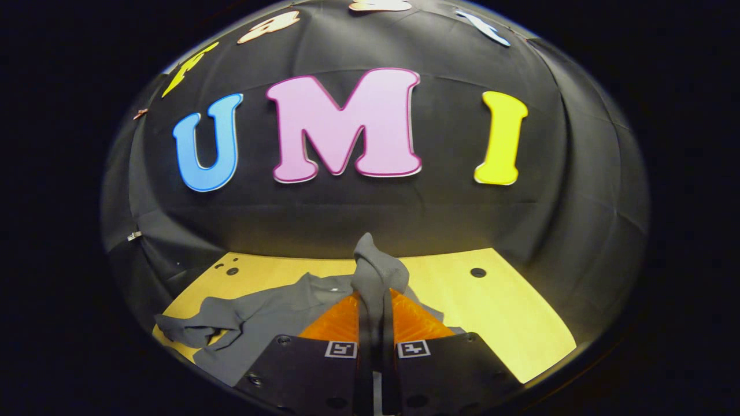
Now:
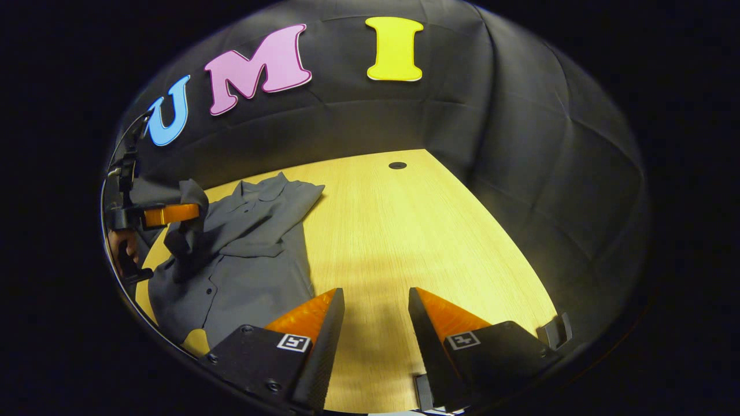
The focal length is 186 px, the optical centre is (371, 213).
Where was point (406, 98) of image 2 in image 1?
[496, 203]
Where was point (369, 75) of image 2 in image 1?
[476, 176]
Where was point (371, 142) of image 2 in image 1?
[453, 243]
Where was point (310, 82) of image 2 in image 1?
[417, 174]
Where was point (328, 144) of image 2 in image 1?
[412, 243]
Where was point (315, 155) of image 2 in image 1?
[395, 252]
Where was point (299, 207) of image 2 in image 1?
hidden
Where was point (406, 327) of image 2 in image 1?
out of view
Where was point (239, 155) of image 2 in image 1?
[301, 236]
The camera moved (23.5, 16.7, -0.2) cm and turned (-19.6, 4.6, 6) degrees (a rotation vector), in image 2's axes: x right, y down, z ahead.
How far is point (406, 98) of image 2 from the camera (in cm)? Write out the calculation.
Match in image 1: (496, 203)
Lens distortion: too large to triangulate
Estimated depth ≈ 48.1 cm
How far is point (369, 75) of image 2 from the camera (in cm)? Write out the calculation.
Match in image 1: (476, 176)
Lens distortion: too large to triangulate
Estimated depth ≈ 40.1 cm
